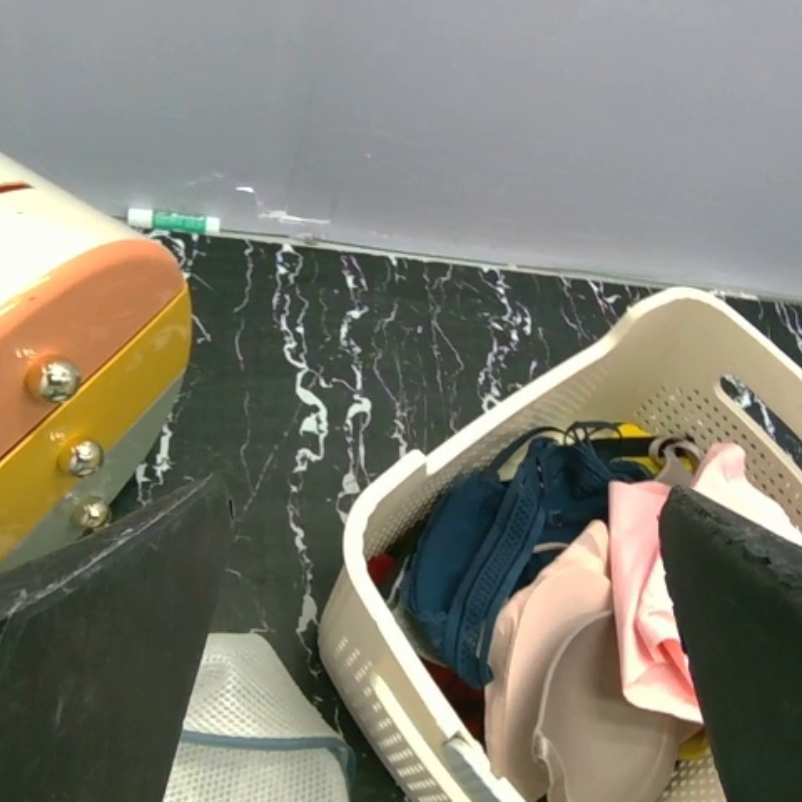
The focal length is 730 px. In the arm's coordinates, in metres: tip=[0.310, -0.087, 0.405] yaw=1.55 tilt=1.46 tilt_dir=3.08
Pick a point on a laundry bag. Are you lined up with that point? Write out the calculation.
Laundry bag: at (259, 752)
Going straight down, the gripper lands at: (261, 737)
Gap right in the picture ≈ 0.001 m
Gap up in the picture ≈ -0.007 m
Picture right, in the arm's axes = (cos(yaw), sin(yaw)) = (cos(1.55), sin(1.55)) = (0.021, 1.000)
Picture up, in the arm's axes = (-sin(yaw), cos(yaw)) = (-1.000, 0.021)
Move = gap right × picture right + gap up × picture up = 0.001 × (0.021, 1.000) + (-0.007) × (-1.000, 0.021) = (0.007, 0.001) m
New position = tip + move = (0.310, -0.087) + (0.007, 0.001) = (0.317, -0.086) m
Length of the move = √(0.007² + 0.001²) = 0.007 m
Lined up (within 0.02 m)? 0.007 < 0.02, so yes
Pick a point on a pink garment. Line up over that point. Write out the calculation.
Pink garment: at (659, 689)
Going straight down, the gripper lands at: (261, 737)
Gap right in the picture ≈ 0.222 m
Gap up in the picture ≈ 0.029 m
Picture right, in the arm's axes = (cos(yaw), sin(yaw)) = (cos(1.55), sin(1.55)) = (0.021, 1.000)
Picture up, in the arm's axes = (-sin(yaw), cos(yaw)) = (-1.000, 0.021)
Move = gap right × picture right + gap up × picture up = 0.222 × (0.021, 1.000) + 0.029 × (-1.000, 0.021) = (-0.024, 0.223) m
New position = tip + move = (0.310, -0.087) + (-0.024, 0.223) = (0.286, 0.136) m
Length of the move = √((-0.024)² + 0.223²) = 0.224 m
Lined up before moving (within 0.02 m)? 0.224 ≥ 0.02, so no
